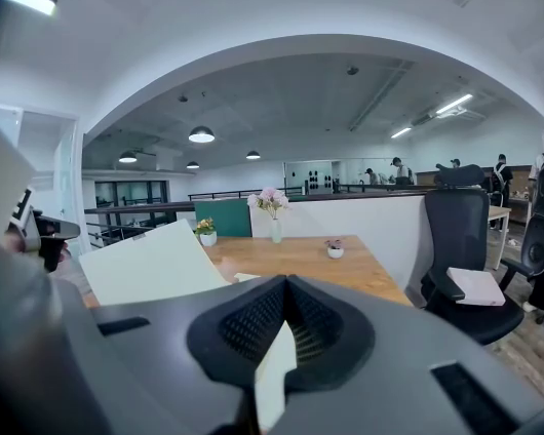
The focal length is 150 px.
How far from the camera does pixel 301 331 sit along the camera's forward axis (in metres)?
0.09

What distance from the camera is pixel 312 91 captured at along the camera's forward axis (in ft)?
9.86

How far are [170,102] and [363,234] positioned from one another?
4734mm

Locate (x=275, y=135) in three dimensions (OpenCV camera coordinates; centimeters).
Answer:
(8.9, -305.7, 535.0)

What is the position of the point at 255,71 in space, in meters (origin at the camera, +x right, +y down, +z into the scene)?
(-0.423, -2.892, 2.332)

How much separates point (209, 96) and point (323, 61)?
2.70 metres

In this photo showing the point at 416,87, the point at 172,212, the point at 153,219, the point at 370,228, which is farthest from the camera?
the point at 153,219

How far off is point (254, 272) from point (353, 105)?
16.565 feet

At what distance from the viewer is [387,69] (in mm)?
1759

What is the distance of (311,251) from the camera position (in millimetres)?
672

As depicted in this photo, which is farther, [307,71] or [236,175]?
[236,175]

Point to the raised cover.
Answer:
(153, 265)

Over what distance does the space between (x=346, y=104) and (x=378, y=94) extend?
0.96 meters

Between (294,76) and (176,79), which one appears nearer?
(176,79)

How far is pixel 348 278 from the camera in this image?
0.45 metres

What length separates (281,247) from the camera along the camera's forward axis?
756mm

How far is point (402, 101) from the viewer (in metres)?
2.60

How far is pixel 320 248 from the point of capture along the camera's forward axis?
2.271ft
